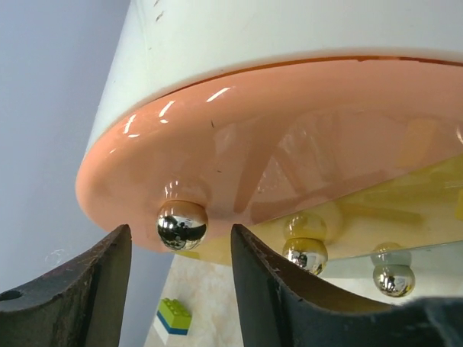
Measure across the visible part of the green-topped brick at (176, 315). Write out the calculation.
Real size ≈ 6.4 cm
Edge pixels: (164, 298), (186, 329)
Size in pixels = √((186 − 164)² + (329 − 298)²) = 38 px
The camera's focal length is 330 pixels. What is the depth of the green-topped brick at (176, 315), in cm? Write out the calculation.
Depth = focal length × real size / size in pixels = 330 × 6.4 / 38 = 55.6 cm
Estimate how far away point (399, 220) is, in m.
0.14
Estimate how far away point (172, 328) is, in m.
0.51
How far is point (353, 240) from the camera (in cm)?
16.3
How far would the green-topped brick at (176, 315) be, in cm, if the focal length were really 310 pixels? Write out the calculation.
Depth = focal length × real size / size in pixels = 310 × 6.4 / 38 = 52.2 cm
